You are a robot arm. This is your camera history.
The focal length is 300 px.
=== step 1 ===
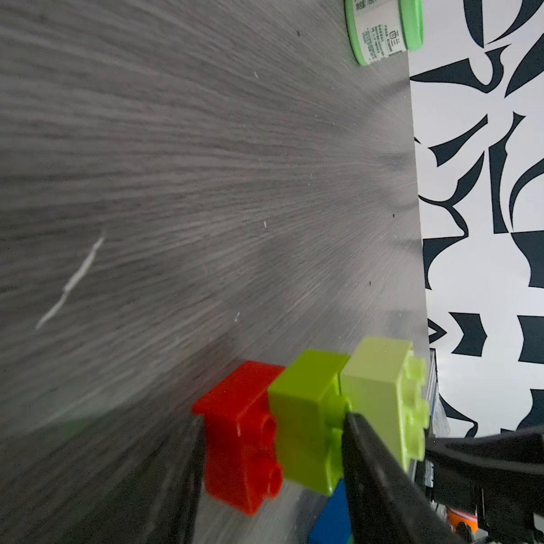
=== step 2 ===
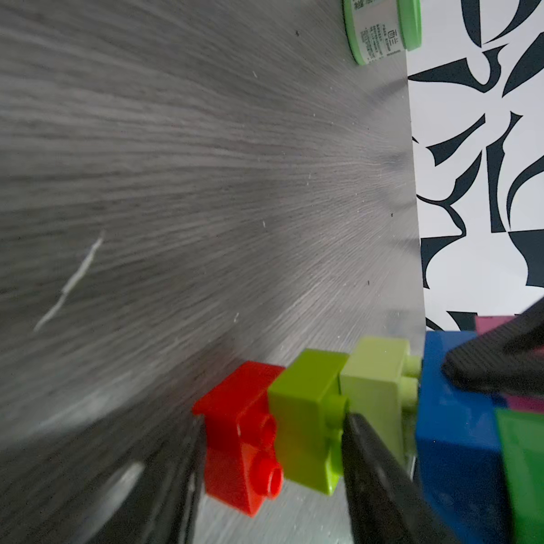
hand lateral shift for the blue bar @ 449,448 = 5 centimetres right
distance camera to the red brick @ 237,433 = 8 centimetres
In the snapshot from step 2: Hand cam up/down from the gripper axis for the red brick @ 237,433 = up
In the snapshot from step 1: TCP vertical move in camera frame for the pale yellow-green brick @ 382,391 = up
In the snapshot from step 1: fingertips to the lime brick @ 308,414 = 2 centimetres
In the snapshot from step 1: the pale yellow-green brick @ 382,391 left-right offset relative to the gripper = 4 centimetres right
